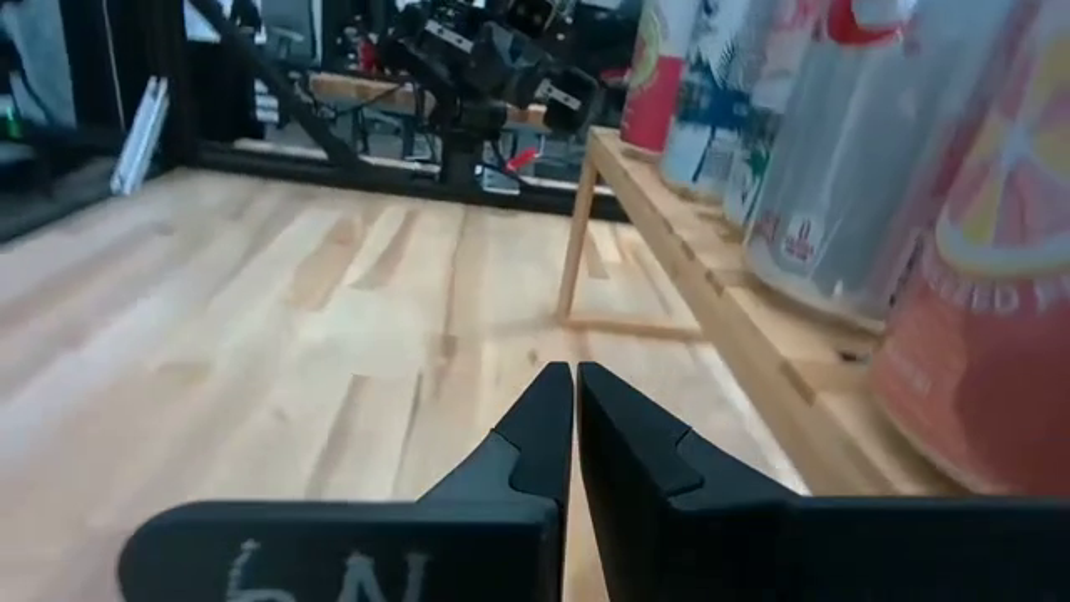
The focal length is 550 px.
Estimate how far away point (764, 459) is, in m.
0.327
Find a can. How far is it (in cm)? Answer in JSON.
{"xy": [896, 56], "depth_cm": 13.5}
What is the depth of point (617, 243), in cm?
61.3
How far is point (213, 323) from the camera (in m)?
0.391
